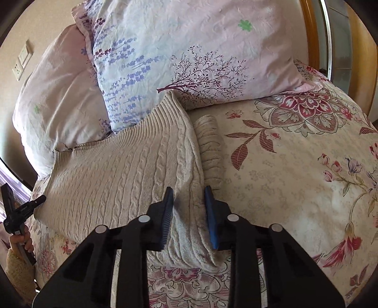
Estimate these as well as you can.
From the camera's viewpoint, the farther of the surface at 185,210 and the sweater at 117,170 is the sweater at 117,170.
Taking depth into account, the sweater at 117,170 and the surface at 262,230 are 18 centimeters apart.
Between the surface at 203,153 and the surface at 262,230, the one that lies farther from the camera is the surface at 203,153.
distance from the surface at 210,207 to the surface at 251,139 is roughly 12 centimeters
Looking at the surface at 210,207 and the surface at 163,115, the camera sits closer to the surface at 210,207.
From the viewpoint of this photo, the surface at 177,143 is 17 centimeters away.
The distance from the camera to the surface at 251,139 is 17 centimeters.
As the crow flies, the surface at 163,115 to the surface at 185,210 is 15 centimeters.
